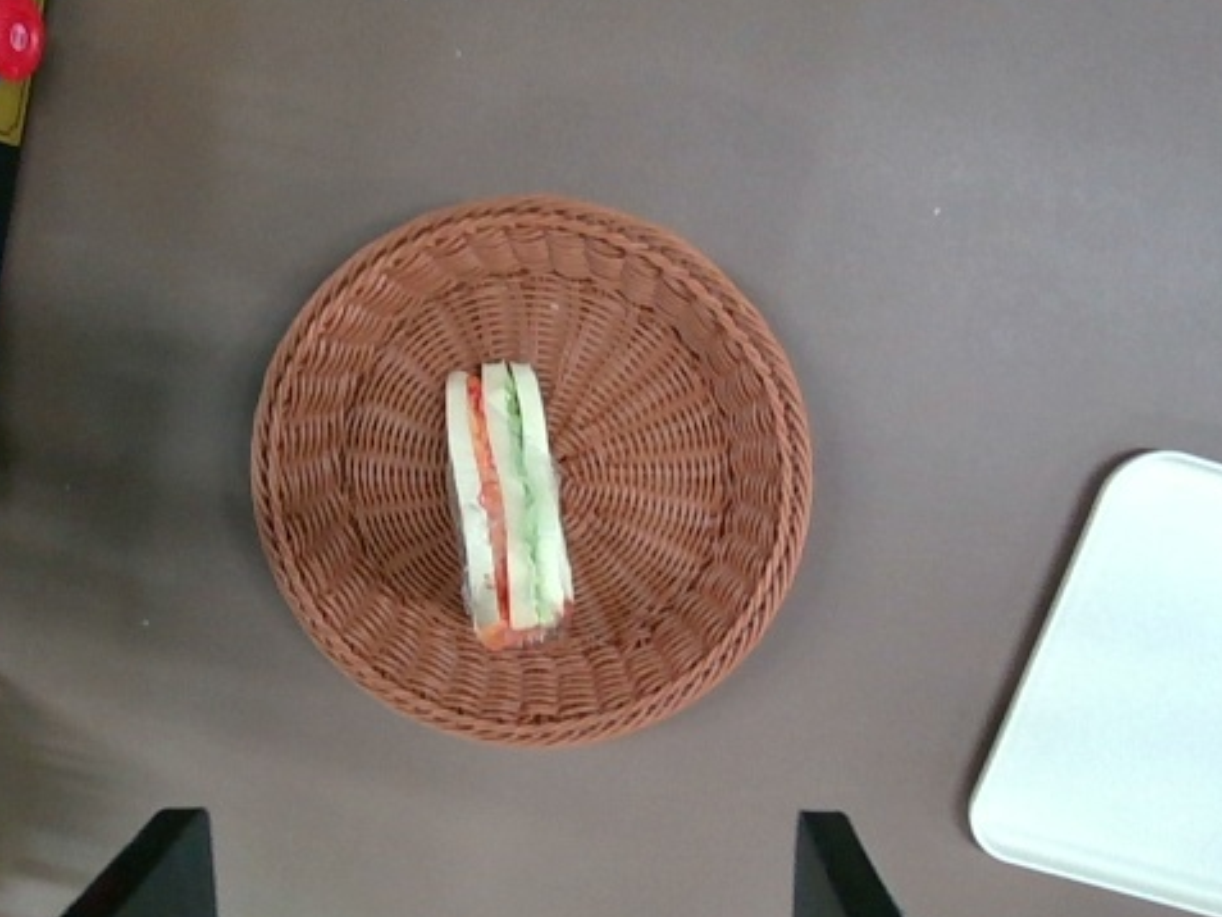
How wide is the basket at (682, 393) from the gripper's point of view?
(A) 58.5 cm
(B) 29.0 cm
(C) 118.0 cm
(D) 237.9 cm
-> B
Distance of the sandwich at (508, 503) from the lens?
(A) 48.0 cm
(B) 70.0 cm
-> A
